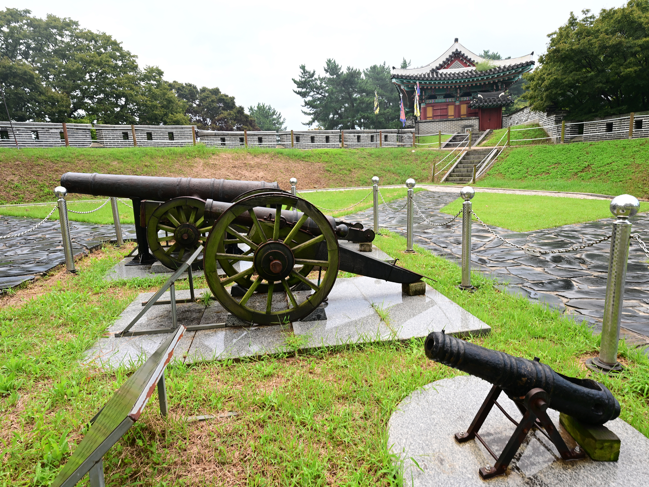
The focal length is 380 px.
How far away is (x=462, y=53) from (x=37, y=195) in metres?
36.5

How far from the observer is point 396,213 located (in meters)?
12.0

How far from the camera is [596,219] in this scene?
8.61 metres

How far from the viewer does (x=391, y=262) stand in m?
4.95

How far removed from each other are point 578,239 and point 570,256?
3.66 feet

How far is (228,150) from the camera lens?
23.8 metres

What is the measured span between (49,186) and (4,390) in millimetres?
18151

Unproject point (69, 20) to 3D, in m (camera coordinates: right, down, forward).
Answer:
(-23.92, -20.97, 36.36)

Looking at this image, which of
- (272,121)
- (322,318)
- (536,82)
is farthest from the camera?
(272,121)

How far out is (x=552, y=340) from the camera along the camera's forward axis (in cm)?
307

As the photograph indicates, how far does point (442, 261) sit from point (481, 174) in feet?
52.0

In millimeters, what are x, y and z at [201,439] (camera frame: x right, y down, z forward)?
(-654, 1042, 2041)

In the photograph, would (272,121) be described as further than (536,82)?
Yes

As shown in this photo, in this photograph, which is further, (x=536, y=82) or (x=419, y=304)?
(x=536, y=82)

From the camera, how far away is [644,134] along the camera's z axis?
17503mm

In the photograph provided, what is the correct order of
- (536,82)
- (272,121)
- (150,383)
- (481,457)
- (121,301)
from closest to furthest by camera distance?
(150,383), (481,457), (121,301), (536,82), (272,121)

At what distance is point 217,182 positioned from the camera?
16.5 ft

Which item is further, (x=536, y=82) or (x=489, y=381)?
(x=536, y=82)

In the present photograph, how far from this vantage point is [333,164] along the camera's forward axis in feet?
79.2

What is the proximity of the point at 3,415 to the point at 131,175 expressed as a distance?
340cm

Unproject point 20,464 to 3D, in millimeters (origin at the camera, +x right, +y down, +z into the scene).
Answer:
(-1497, 1086, 1916)

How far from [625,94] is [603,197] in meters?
12.8

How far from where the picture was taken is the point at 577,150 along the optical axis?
1801cm
